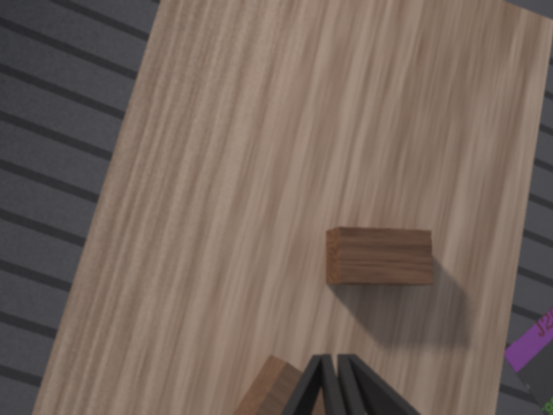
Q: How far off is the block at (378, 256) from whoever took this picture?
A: around 30.6 centimeters
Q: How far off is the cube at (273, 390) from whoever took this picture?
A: around 27.0 centimeters
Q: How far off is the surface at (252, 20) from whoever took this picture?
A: around 33.3 centimeters
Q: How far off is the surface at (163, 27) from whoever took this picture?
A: around 32.0 centimeters
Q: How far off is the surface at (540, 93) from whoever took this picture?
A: around 37.4 centimeters
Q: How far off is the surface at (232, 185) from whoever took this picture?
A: around 31.6 centimeters
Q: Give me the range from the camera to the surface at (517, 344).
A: around 34.3 centimeters
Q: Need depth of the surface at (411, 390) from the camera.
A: around 32.3 centimeters
